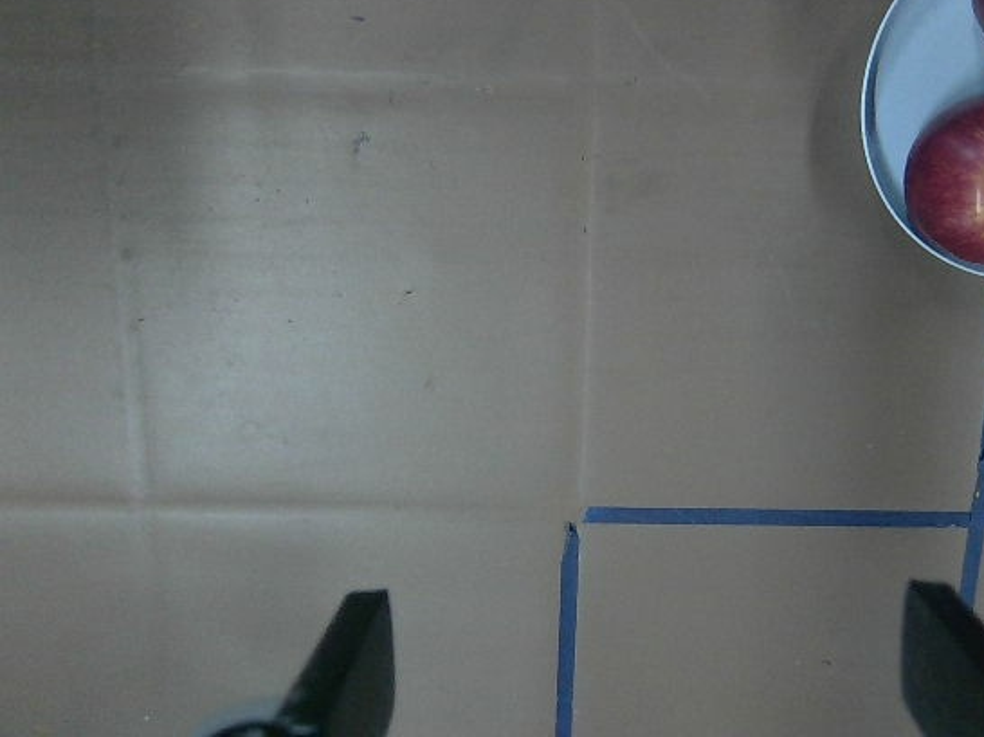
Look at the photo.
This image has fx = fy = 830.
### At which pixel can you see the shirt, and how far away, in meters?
I don't see any shirt in this image.

### fingertips to the plate @ (920, 71) under 0.73 m? True or false?
True

